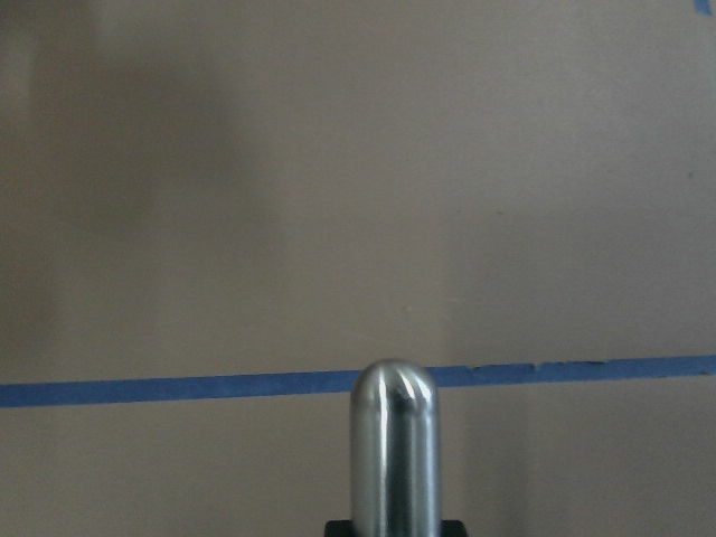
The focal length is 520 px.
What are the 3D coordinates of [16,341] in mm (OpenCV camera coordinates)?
(-151, 31, 229)

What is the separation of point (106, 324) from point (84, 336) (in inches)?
0.41

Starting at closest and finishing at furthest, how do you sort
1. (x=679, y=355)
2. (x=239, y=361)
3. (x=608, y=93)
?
(x=239, y=361)
(x=679, y=355)
(x=608, y=93)

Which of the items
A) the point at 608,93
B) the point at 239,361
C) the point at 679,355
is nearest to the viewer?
the point at 239,361

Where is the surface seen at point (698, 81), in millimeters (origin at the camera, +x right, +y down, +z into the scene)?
(194, -109, 296)

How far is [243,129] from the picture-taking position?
26.1 centimetres

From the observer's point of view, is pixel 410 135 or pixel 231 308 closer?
pixel 231 308

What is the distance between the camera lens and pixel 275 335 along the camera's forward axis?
9.49 inches

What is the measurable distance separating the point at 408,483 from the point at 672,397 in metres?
0.163

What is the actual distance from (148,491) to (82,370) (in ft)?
0.197

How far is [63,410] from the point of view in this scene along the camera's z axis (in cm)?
22.5

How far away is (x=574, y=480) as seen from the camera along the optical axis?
0.241m

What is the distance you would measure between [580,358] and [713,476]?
0.084 metres

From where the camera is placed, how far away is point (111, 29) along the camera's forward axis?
10.41 inches

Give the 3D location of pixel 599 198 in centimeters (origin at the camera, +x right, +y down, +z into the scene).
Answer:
(12.6, -3.8, 27.3)

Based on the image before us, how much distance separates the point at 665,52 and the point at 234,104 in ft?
0.804

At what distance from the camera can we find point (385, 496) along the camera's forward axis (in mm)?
166

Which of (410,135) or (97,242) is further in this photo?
(410,135)

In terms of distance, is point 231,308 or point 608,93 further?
point 608,93

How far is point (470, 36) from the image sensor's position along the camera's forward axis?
286 mm

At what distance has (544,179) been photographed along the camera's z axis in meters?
0.272

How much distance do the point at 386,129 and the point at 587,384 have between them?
16.1 cm

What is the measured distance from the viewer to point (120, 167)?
250 millimetres
